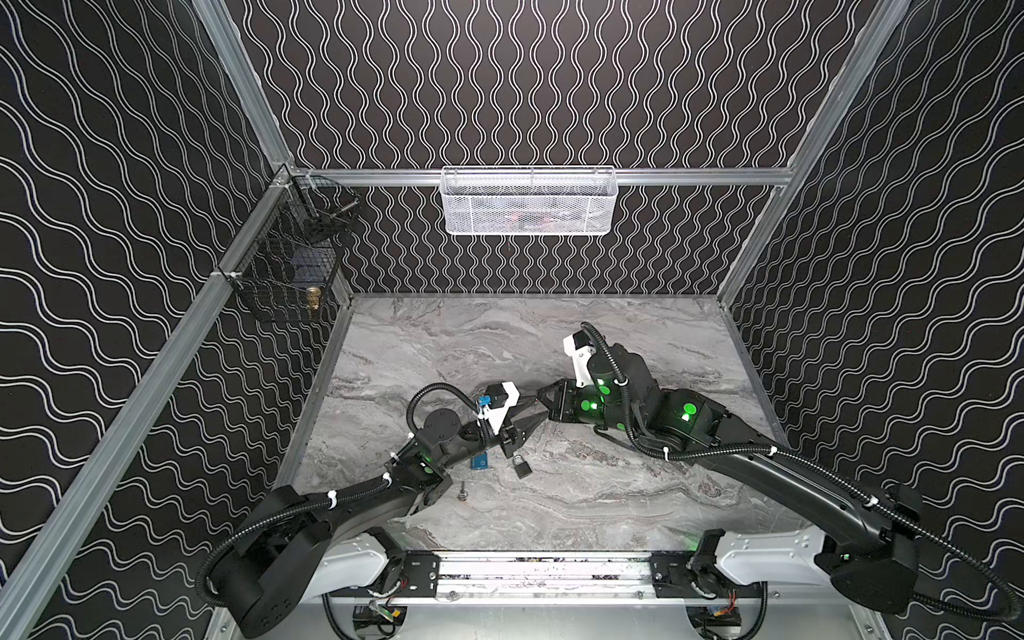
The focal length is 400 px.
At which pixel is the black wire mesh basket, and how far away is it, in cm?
(286, 259), 95.6 cm
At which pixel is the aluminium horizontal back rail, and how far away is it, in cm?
(295, 175), 92.2 cm
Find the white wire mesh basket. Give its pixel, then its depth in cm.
(562, 205), 96.2 cm
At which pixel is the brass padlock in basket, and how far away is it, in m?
(313, 292), 0.824 m
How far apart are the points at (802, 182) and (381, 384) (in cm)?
113.4
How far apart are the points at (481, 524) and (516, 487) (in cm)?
10.4
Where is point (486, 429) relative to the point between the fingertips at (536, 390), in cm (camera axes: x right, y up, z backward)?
-8.7, -6.5, 1.0
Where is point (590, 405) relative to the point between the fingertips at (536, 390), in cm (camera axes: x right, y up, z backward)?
7.2, -0.6, 11.5
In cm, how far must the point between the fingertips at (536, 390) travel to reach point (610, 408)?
18.8
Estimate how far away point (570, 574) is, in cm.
77.3
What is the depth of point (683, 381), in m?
1.039
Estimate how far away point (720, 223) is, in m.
1.060
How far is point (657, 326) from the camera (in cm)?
115.7
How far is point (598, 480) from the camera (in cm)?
87.7
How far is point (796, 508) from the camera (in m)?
0.439
